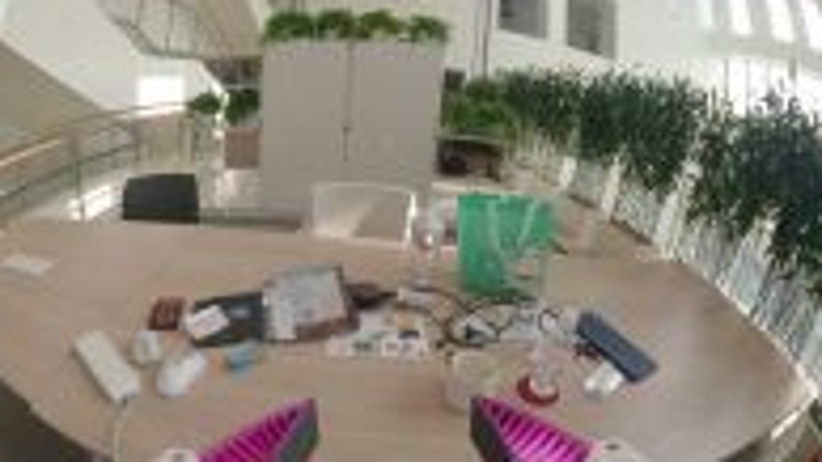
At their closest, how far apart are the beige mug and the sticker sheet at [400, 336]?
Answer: 0.05 m
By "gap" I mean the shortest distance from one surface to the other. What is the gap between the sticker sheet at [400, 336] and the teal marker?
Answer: 0.13 m
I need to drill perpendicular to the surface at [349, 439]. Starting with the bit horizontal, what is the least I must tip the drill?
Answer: 90°
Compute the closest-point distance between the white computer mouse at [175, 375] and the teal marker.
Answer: 0.04 m
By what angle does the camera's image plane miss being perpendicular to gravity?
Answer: 70°
